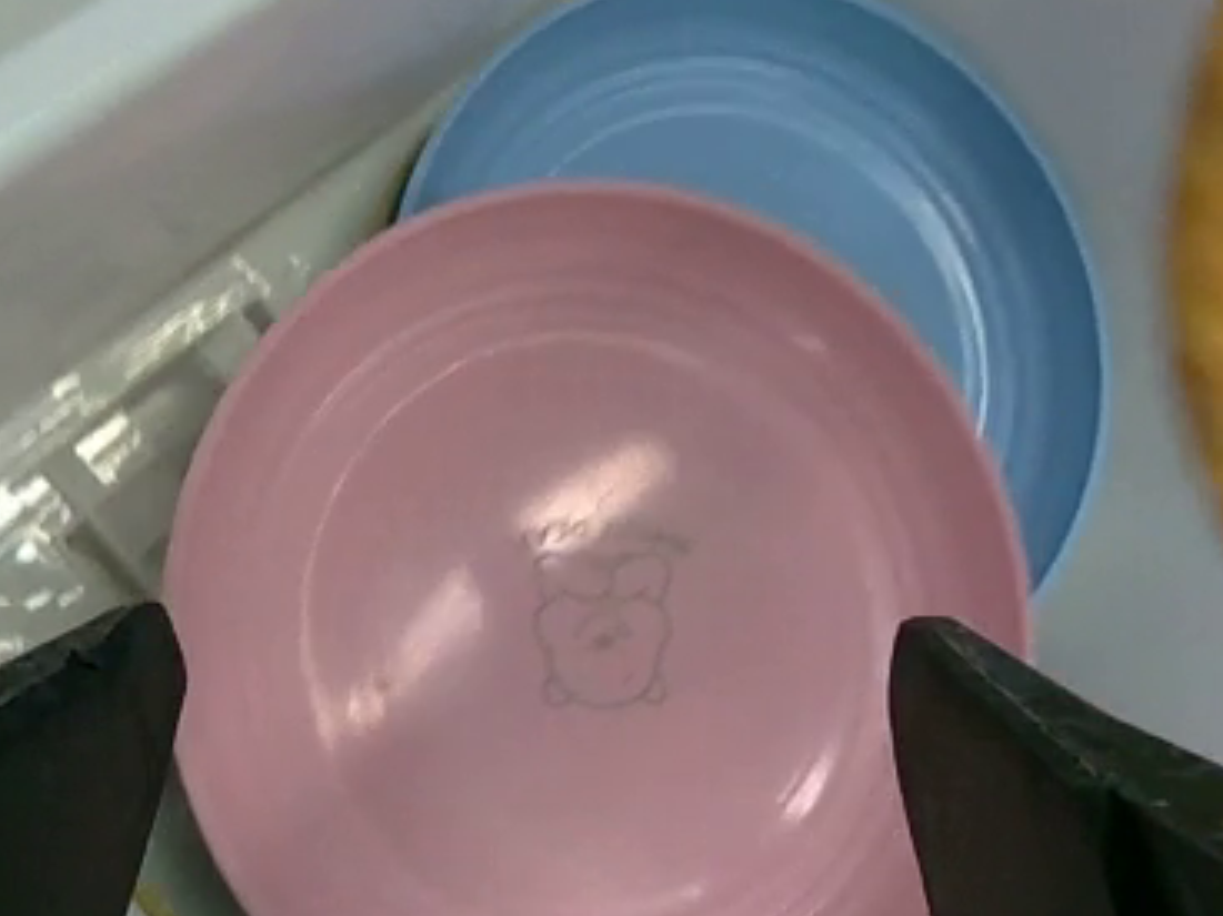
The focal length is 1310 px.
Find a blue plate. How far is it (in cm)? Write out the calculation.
Location: (781, 98)
Endpoints: (520, 39), (1102, 376)
Size in pixels = sqrt((1102 - 520)^2 + (376 - 39)^2) = 673 px
Real size ≈ 18.1 cm
Depth = focal length * real size / size in pixels = 1310 * 18.1 / 673 = 35.2 cm
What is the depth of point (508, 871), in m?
0.274
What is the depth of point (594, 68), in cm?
33.0
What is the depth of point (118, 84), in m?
0.172
